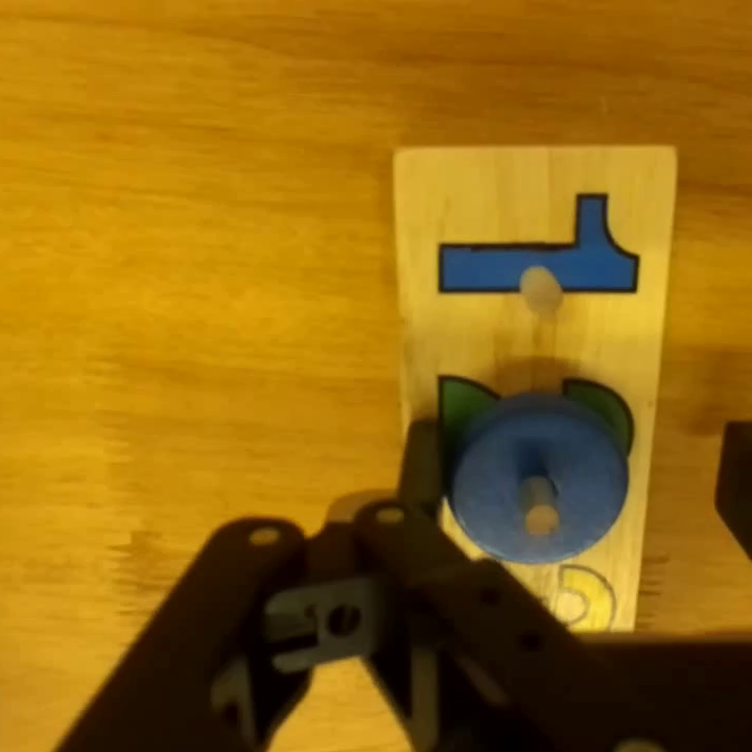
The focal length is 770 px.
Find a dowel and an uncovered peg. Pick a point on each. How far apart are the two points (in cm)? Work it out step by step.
Dowel: pixel (541, 512), depth ≈ 15.1 cm
Uncovered peg: pixel (541, 287), depth ≈ 16.3 cm
Difference in the image plane ≈ 4.6 cm
Depth difference = 16.3 - 15.1 = 1.2 cm
Distance = √(difference in the image plane² + depth difference²) = √(4.6² + 1.2²) = 4.8 cm
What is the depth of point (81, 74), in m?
0.15
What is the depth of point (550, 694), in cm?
7.6
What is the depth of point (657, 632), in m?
0.20
